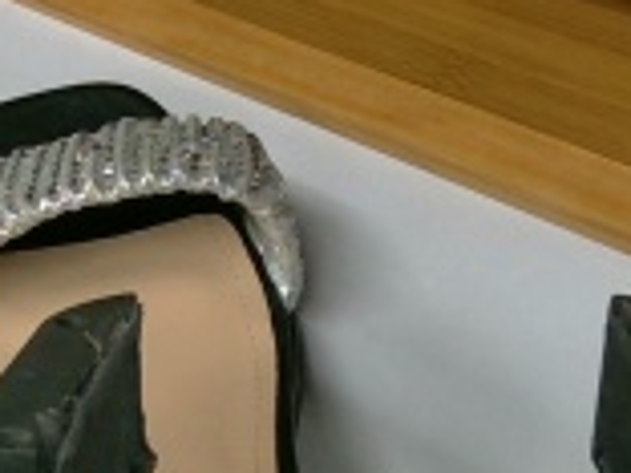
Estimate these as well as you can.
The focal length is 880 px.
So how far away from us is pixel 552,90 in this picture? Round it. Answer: 26 cm
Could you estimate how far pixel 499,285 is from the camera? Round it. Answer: 23 cm
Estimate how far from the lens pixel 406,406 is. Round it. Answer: 21 cm
